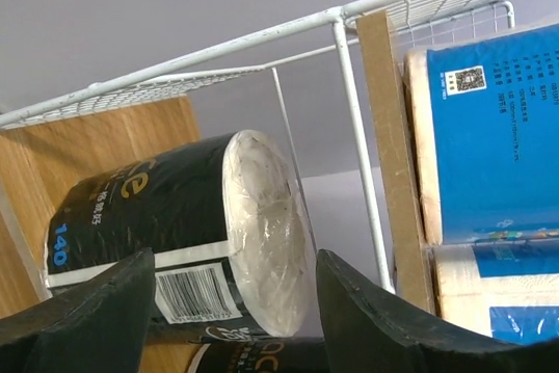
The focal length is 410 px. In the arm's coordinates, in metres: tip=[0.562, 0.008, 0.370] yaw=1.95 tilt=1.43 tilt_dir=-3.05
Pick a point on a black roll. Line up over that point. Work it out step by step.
Black roll: pixel (179, 232)
Where the gripper would land: (213, 260)
Gap right in the image ≈ -0.003 m
Gap up in the image ≈ 0.013 m
Image right, in the arm's axes = (cos(yaw), sin(yaw)) = (cos(1.95), sin(1.95)) = (-0.370, 0.929)
Image up, in the arm's axes = (-sin(yaw), cos(yaw)) = (-0.929, -0.370)
Move = gap right · image right + gap up · image up = -0.003 · (-0.370, 0.929) + 0.013 · (-0.929, -0.370) = (-0.011, -0.008) m
Target = tip + move = (0.562, 0.008) + (-0.011, -0.008) = (0.551, 0.000) m
Length of the move = √((-0.011)² + (-0.008)²) = 0.014 m
Lined up before the move (within 0.02 m)? 0.014 < 0.02, so yes
